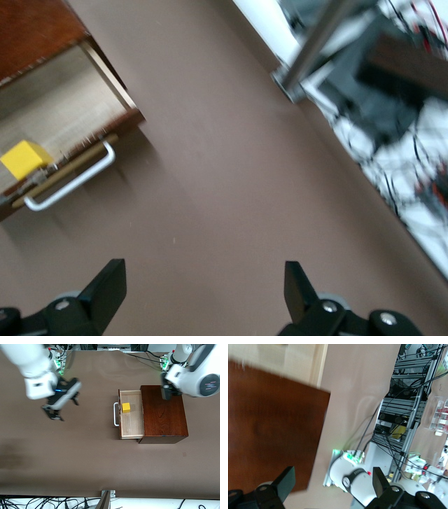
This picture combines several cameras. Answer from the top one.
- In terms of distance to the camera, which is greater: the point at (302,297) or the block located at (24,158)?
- The block located at (24,158), it's more distant.
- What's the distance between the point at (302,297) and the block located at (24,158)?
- Roughly 0.486 m.
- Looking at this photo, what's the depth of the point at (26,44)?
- Close to 0.421 m.
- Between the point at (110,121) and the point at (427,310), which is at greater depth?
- The point at (427,310), I'd say.
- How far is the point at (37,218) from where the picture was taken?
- About 0.589 m from the camera.
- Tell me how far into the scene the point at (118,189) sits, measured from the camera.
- 0.609 m or so.
